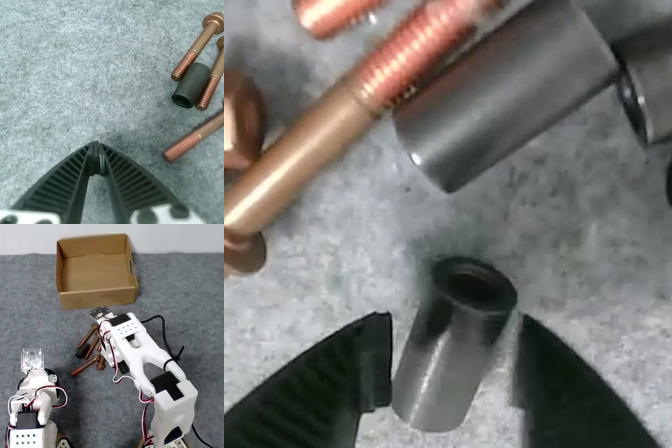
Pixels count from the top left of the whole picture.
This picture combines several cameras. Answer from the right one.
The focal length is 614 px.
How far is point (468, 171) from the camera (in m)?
0.102
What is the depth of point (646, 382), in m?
0.144
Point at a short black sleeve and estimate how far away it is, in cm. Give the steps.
Location: (451, 344)
Edges: (427, 431), (485, 262)
Apparent span = √((485 - 427)² + (431 - 262)²) = 179 px
Real span ≈ 3.6 cm
Depth = focal length · real span / apparent span = 614 · 3.6 / 179 = 12.3 cm
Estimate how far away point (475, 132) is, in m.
0.099
